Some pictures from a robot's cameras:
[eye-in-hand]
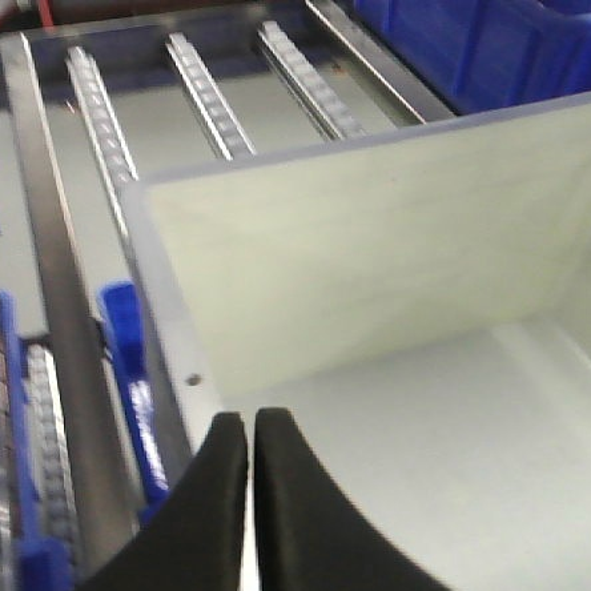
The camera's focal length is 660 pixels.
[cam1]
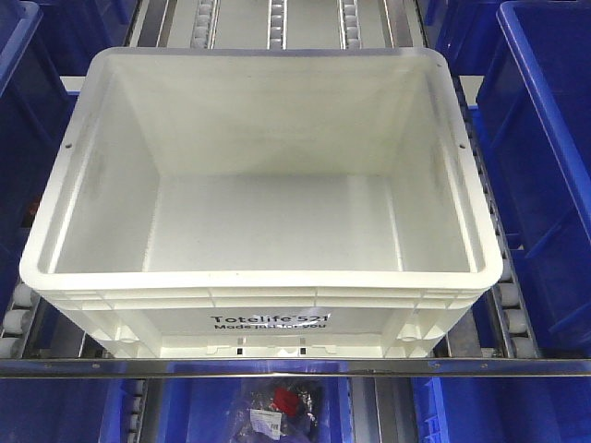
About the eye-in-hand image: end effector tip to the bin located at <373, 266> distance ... 14.1 inches
